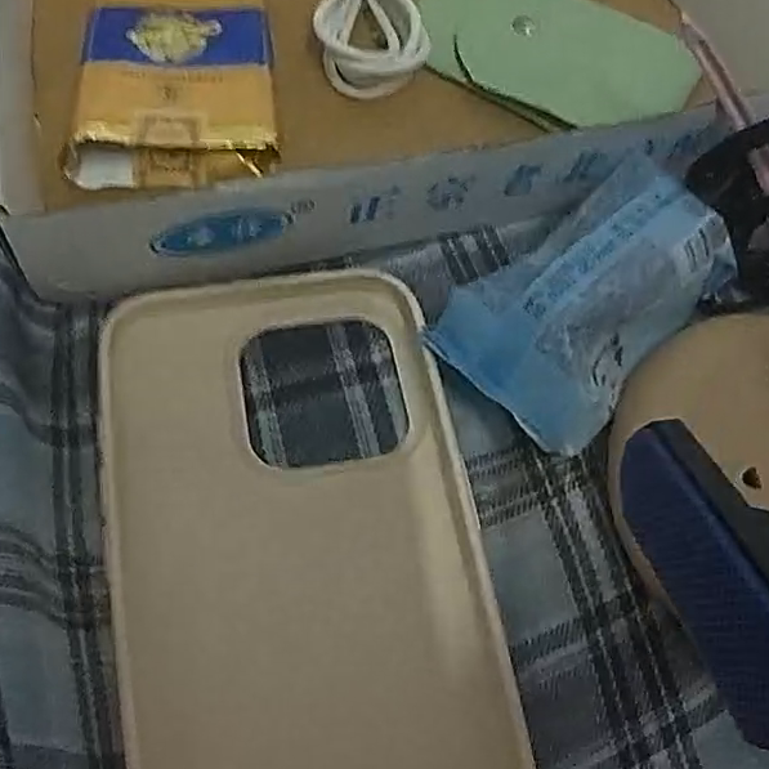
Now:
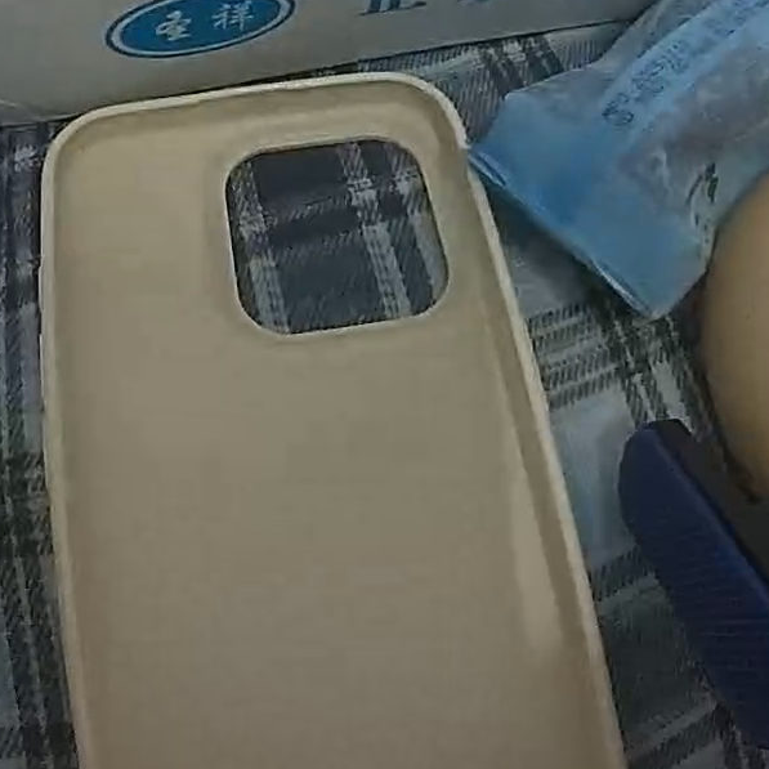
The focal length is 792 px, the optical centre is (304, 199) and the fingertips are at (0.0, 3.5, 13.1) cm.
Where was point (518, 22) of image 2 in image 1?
[472, 220]
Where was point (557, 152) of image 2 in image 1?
[489, 335]
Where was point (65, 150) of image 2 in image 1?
[116, 326]
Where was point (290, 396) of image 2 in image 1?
[288, 513]
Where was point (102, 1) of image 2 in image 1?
[147, 222]
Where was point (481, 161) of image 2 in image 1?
[432, 341]
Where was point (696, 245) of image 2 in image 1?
[598, 401]
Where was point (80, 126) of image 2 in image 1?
[128, 308]
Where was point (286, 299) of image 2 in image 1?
[285, 442]
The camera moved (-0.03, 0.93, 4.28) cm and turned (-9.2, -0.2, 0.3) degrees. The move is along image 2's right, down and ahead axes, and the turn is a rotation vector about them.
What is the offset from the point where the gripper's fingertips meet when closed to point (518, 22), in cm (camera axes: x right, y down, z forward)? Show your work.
In image 1: (472, 220)
Lens distortion: too large to triangulate
Depth by eye ≈ 15.0 cm
Right of the camera ≈ 4.2 cm
Down from the camera ≈ -3.5 cm
From the fingertips = (right, down, depth) - fingertips = (4.2, -3.5, 15.0) - (0.0, 3.5, 13.1) = (4.2, -7.0, 1.9) cm
Would the fingertips close on that exact spot? no
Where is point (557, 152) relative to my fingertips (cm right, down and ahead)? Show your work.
In image 1: (489, 335)
Lens distortion: small
Without the rotation = (489, 335) rotated by (9.2, 0.2, -0.3) degrees = (490, 206)
Disparity in x = 490 - 557 = -67 px
Pixels from centre = 490 - 304 = 186 px
Depth = (focal length · move right - pixels from centre · move ahead) / disparity = (792 · (-0.03) - 186 · 4.28) / (-67) = (-23.76 - 796.08) / (-67) = -819.84 / (-67) = 12.2 cm
Right of the camera = (x - centre x) · depth / focal length = (557 - 304) · 12.2 / 792 = 3.9 cm
Down from the camera = (y - centre y) · depth / focal length = (152 - 199) · 12.2 / 792 = -0.7 cm
From the fingertips = (right, down, depth) - fingertips = (3.9, -0.7, 12.2) - (0.0, 3.5, 13.1) = (3.9, -4.2, -0.9) cm
Would the fingertips close on that exact spot? no
